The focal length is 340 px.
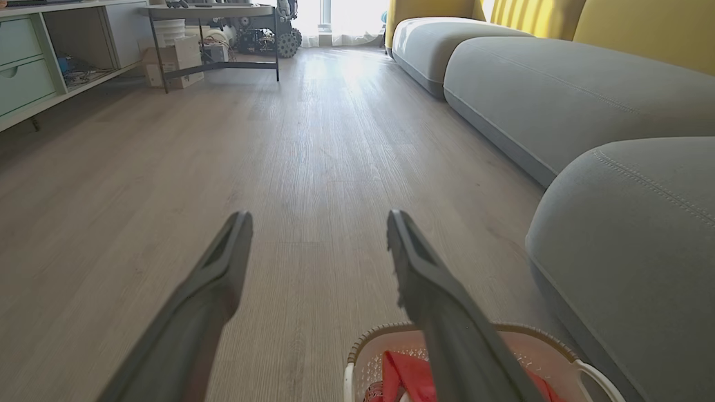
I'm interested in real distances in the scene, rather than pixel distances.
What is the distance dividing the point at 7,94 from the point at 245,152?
2.978 ft

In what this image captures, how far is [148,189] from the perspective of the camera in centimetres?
105.9

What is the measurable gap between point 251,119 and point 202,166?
0.533 metres

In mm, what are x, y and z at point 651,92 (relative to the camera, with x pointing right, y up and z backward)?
(703, 261, -830)

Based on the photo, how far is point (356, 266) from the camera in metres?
0.804

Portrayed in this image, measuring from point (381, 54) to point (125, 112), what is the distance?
2.422m

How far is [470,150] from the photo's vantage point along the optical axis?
140.1 centimetres

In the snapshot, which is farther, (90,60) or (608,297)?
(90,60)

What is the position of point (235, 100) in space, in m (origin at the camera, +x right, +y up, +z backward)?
(-0.727, 0.596, -1.926)

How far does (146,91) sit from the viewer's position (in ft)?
6.820

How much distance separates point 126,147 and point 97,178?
276mm

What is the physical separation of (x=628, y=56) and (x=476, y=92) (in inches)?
20.27

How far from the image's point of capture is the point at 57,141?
4.492ft

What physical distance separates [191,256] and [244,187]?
339 mm

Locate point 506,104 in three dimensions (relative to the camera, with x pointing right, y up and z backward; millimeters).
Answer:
(524, 343, -1227)

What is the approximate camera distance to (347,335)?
649 mm

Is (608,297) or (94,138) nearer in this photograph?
(608,297)

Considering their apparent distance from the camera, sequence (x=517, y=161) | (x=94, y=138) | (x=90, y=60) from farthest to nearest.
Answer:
(x=90, y=60)
(x=94, y=138)
(x=517, y=161)

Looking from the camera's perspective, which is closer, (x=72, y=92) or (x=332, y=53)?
(x=72, y=92)

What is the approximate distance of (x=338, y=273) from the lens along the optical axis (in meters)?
0.782

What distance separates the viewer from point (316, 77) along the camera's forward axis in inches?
96.88

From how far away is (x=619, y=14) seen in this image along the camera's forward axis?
146.9 cm

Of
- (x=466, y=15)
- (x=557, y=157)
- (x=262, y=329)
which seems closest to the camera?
(x=262, y=329)
